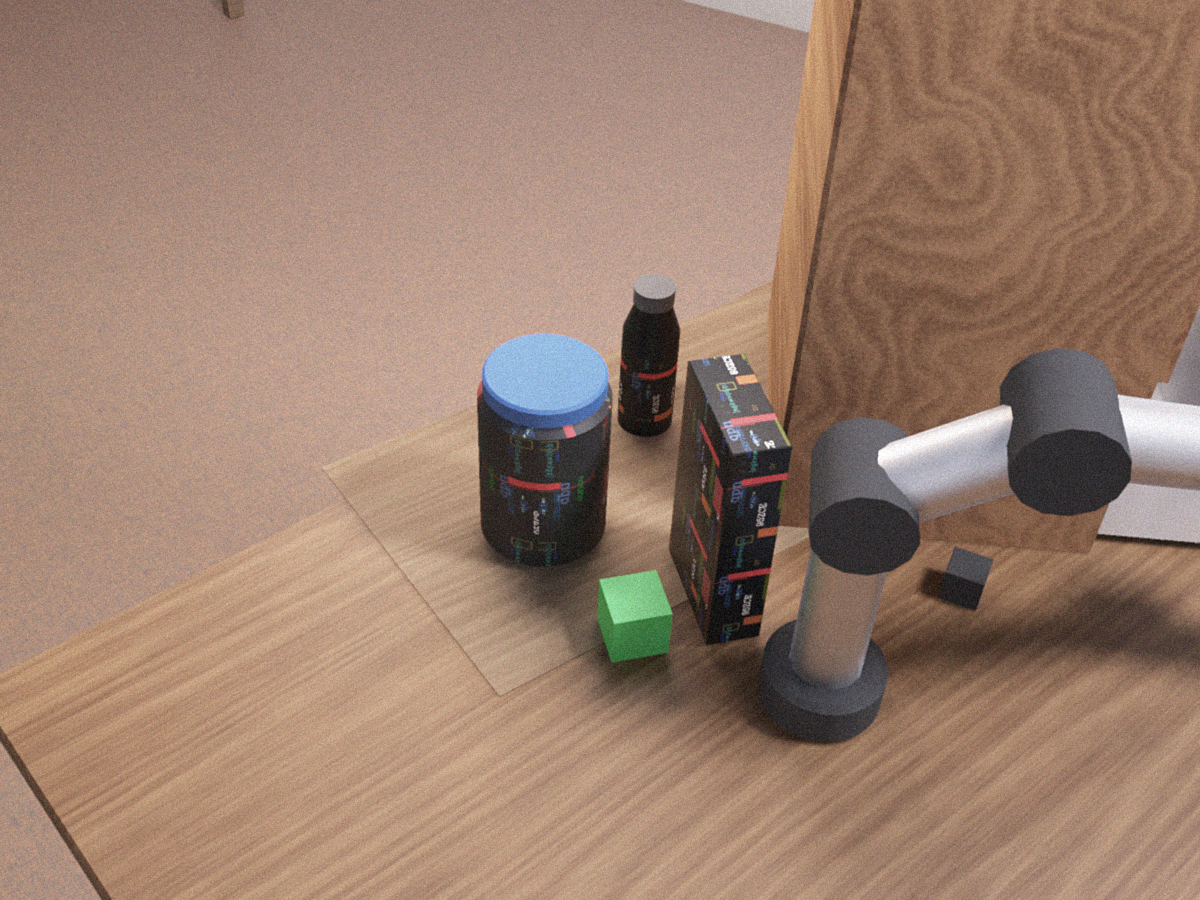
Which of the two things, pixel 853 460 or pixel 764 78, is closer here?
pixel 853 460

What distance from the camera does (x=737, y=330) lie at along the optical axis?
115.8 centimetres

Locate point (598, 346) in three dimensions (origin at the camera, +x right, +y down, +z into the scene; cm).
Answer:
(-0.3, -18.5, 247.8)

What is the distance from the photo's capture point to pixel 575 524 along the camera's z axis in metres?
0.926

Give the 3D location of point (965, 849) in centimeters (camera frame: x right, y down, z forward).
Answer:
(21.1, 23.1, 80.3)

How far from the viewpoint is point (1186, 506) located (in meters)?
0.961

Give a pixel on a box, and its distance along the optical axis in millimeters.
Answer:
(727, 496), 815 millimeters

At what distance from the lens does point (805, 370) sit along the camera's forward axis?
2.935 feet

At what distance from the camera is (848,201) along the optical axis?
808 mm

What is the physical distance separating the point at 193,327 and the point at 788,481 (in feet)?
5.760

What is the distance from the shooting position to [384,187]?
283.9 cm

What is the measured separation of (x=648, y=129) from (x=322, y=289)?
0.883 meters

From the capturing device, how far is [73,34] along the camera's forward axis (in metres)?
3.283

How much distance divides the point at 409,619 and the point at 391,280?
1.760m

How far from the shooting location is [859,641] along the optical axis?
815 mm

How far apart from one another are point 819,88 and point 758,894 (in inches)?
19.41

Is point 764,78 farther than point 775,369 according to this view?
Yes

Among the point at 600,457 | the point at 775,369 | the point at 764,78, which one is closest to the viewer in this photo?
the point at 600,457

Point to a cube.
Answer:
(965, 578)
